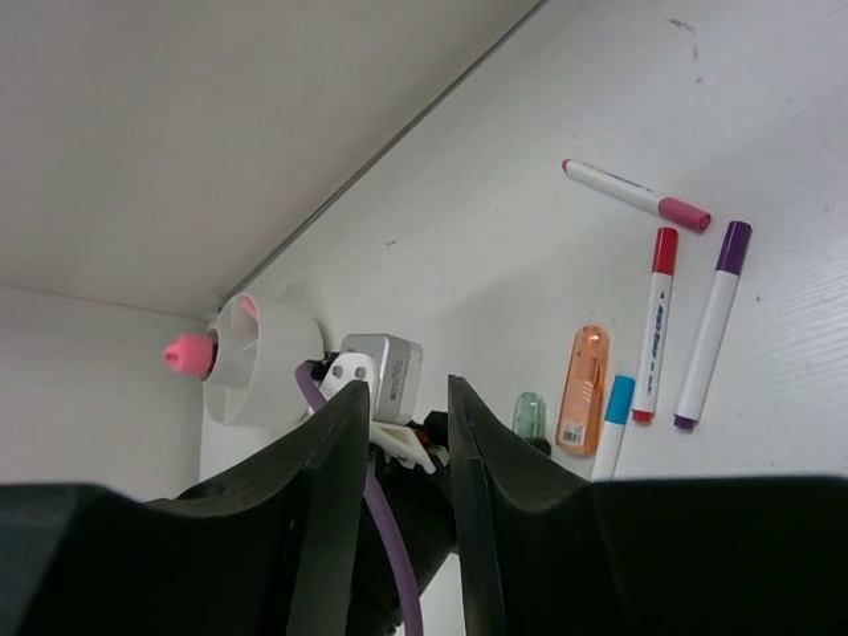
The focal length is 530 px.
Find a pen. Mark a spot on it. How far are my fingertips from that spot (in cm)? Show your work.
Where the fingertips would meet: pixel (408, 389), depth ≈ 14.9 cm
Pen: pixel (708, 343), depth ≈ 29.8 cm
Ahead = object depth - fingertip depth = 29.8 - 14.9 = 14.9 cm
Right of the fingertips ≈ 16.7 cm
Down from the fingertips ≈ -0.7 cm
Distance = √(ahead² + right² + down²) = √(14.9² + 16.7² + (-0.7)²) = 22.4 cm
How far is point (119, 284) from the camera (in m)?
0.85
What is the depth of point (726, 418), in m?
0.29
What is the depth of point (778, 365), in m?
0.27
